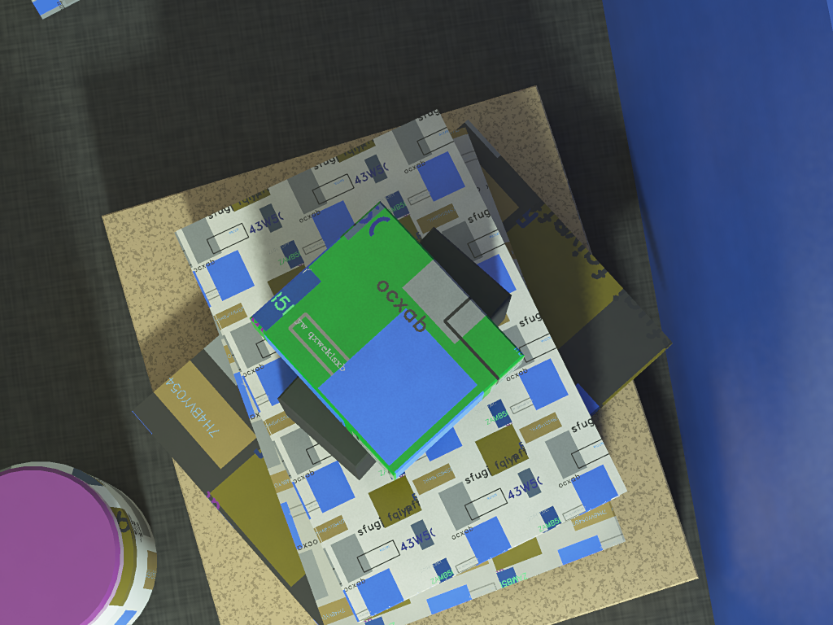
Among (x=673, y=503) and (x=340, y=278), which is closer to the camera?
(x=340, y=278)

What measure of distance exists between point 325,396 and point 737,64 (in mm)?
209

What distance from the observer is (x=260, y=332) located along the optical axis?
2.660 ft

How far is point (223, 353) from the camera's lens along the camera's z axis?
0.956m

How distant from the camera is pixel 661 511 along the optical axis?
960mm

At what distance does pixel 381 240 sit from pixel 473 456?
131 mm

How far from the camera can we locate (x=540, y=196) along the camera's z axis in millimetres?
985

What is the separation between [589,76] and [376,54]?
0.112 meters

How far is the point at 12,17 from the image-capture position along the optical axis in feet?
3.425

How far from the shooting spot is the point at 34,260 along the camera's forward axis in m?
1.023

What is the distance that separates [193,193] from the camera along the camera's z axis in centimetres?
98.4

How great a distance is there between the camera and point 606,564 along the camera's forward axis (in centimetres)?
95.6

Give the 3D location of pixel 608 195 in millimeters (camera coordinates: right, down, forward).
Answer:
(100, -61, 1030)

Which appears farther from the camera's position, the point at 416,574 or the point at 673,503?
the point at 673,503

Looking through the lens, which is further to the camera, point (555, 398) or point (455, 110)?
point (455, 110)

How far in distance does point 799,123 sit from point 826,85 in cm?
4.3

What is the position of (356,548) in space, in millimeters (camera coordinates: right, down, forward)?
(-27, 105, 881)
